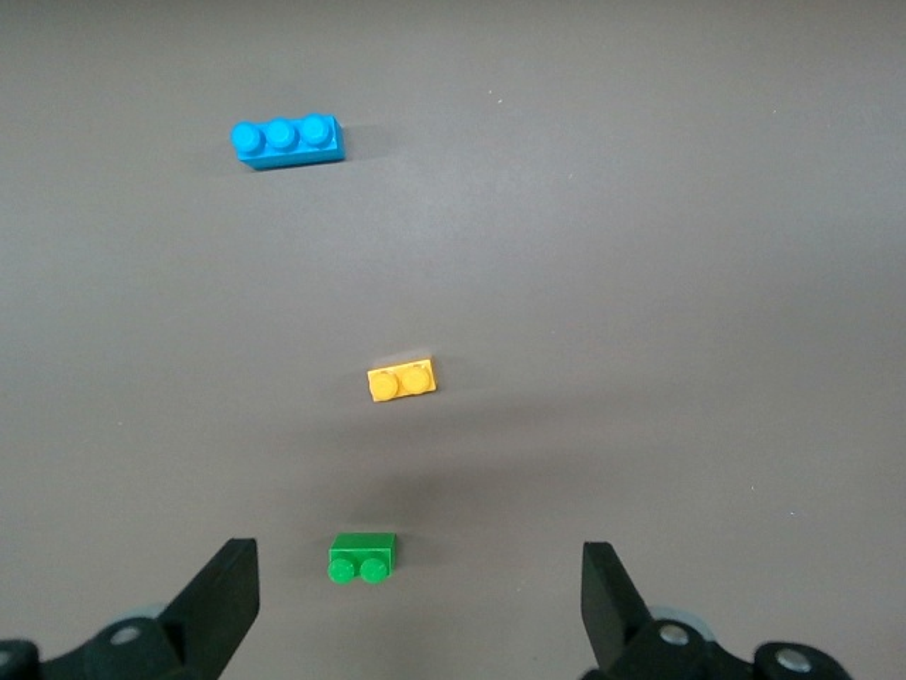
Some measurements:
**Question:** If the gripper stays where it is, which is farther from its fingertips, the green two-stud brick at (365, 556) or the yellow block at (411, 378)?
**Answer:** the green two-stud brick

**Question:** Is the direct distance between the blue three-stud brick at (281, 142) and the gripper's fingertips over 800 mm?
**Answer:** nope

